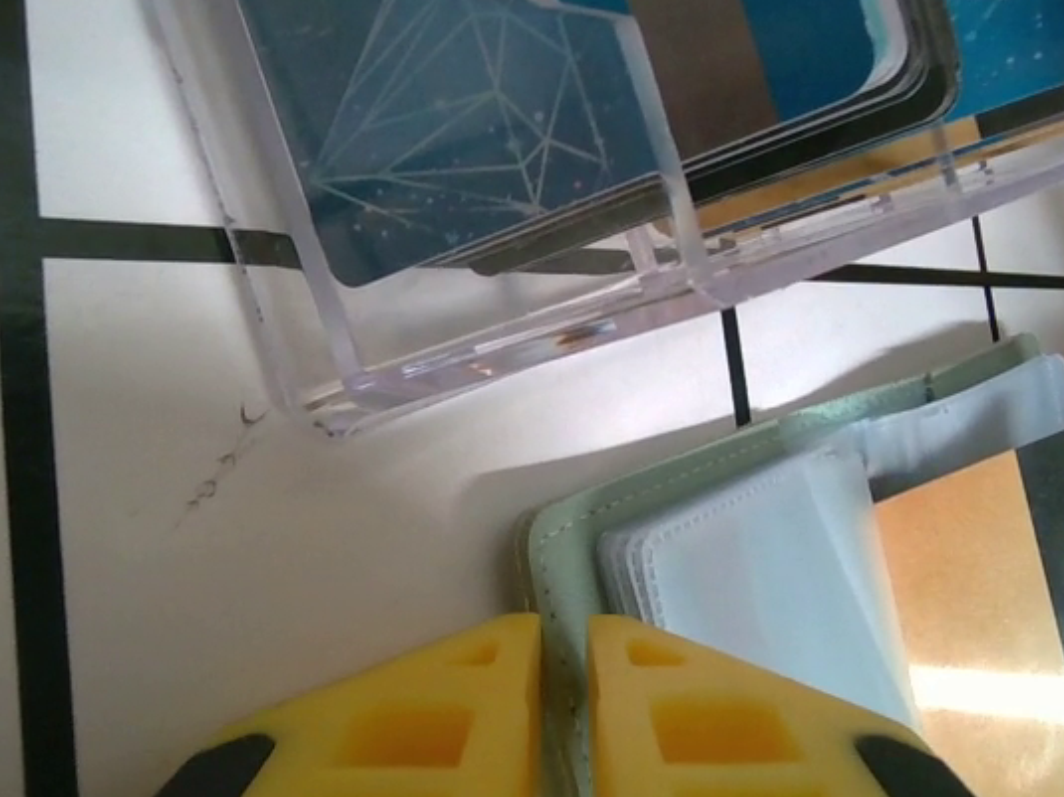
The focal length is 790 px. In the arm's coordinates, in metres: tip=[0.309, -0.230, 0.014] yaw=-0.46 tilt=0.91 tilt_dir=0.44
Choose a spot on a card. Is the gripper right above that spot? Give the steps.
Card: at (985, 599)
Spot straight below the gripper: (548, 647)
Error right in the image ≈ 0.086 m
Error up in the image ≈ 0.002 m
Image right, in the arm's axes = (cos(yaw), sin(yaw)) = (cos(-0.46), sin(-0.46)) = (0.896, -0.444)
Image up, in the arm's axes = (-sin(yaw), cos(yaw)) = (0.444, 0.896)
Move = error right · image right + error up · image up = 0.086 · (0.896, -0.444) + 0.002 · (0.444, 0.896) = (0.078, -0.036) m
Target = tip + move = (0.309, -0.230) + (0.078, -0.036) = (0.387, -0.266) m
Distance to move = √(0.078² + (-0.036)²) = 0.086 m
Lined up (within 0.02 m)? 0.086 ≥ 0.02, so no
